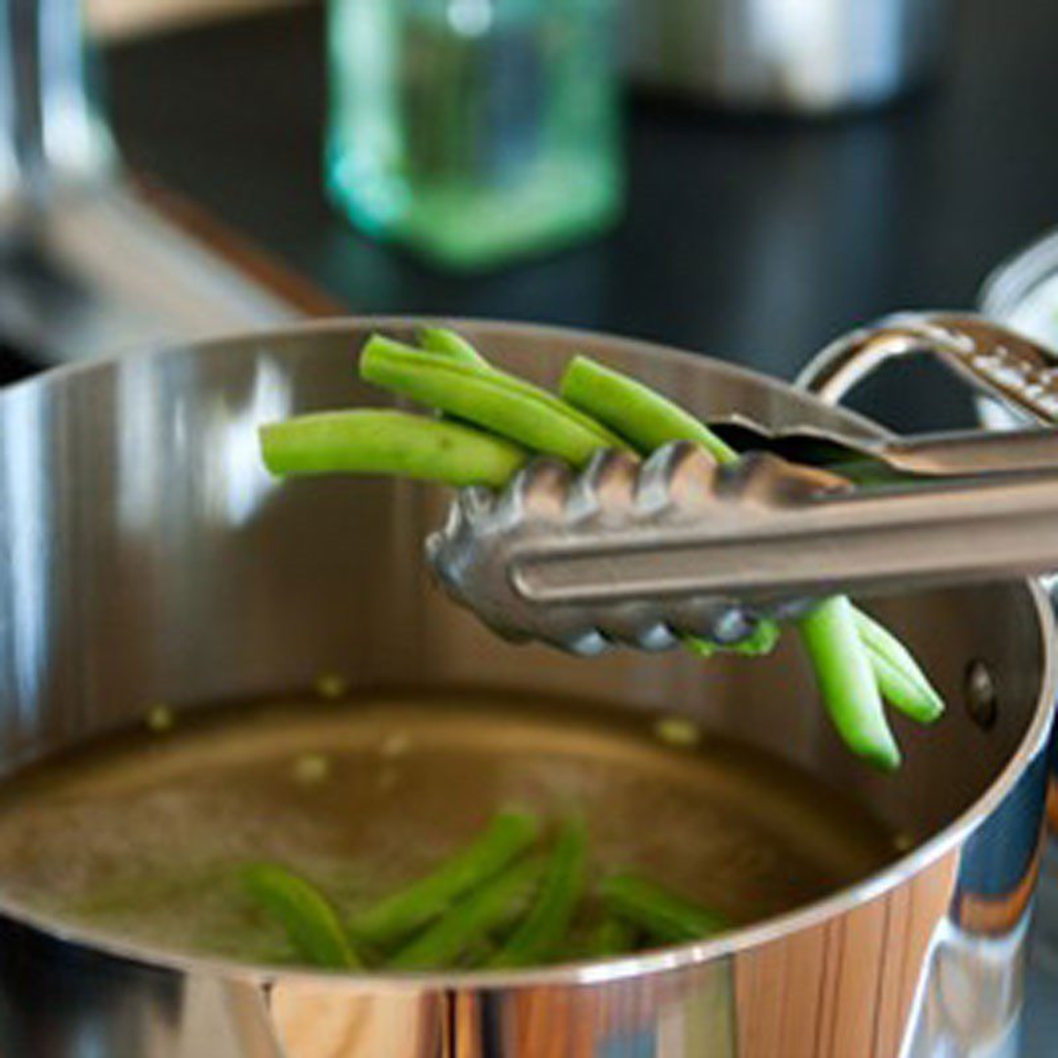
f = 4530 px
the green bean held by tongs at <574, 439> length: 11.4 cm
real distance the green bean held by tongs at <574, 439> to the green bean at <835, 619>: 5.4 cm
